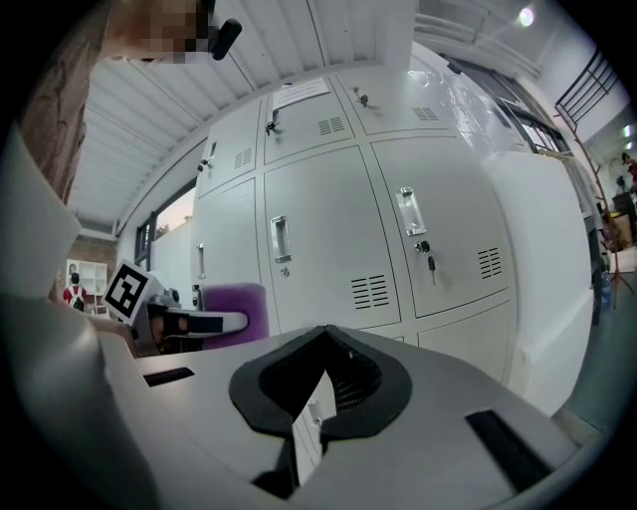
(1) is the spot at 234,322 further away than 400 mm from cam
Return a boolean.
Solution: false
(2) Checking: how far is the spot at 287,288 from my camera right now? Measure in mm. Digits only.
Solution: 319
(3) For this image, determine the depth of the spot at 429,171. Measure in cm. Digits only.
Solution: 28.0
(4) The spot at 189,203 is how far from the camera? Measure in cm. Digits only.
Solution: 174.1
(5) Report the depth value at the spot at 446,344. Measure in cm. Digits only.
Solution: 23.3
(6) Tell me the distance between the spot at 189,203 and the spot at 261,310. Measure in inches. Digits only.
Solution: 101.5
